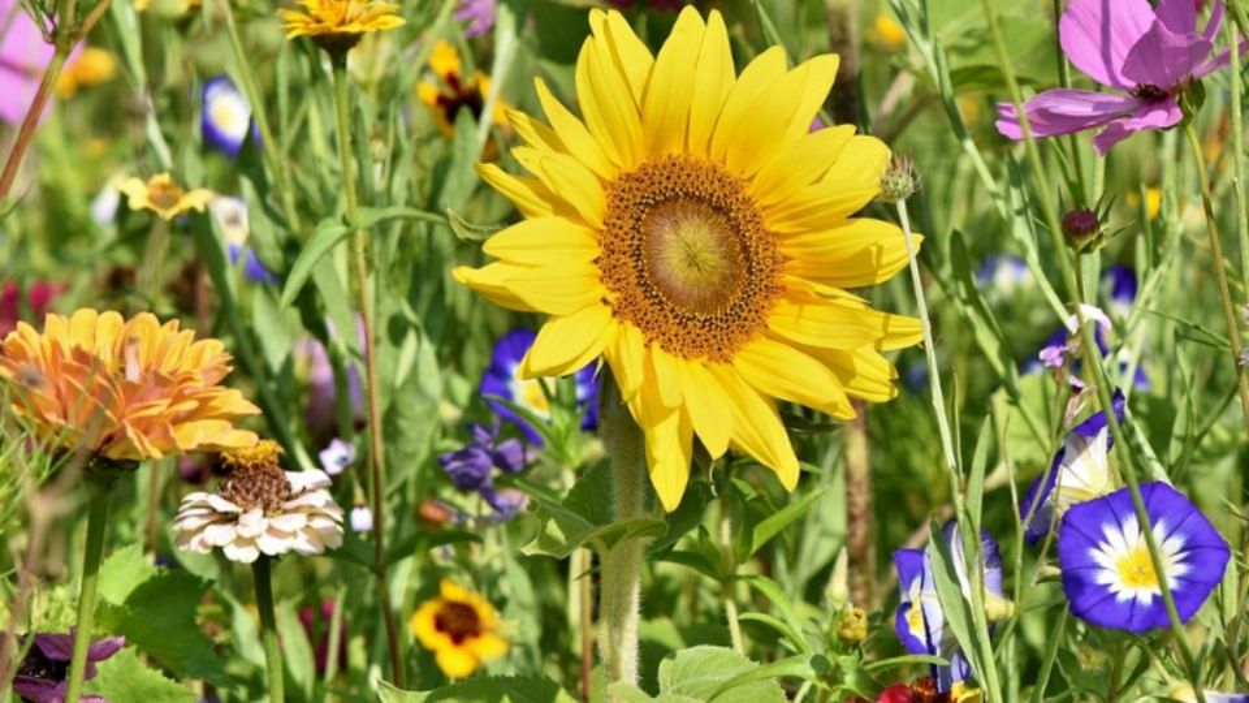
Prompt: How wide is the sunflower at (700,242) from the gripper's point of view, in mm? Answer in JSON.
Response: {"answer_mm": 129}

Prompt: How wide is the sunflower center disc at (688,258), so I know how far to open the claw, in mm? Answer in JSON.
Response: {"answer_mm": 43}

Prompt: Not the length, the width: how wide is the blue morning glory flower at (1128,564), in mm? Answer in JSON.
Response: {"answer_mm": 43}

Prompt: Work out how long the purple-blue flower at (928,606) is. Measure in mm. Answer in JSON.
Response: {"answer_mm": 46}

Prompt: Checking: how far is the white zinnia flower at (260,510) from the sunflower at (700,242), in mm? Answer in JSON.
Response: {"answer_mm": 131}

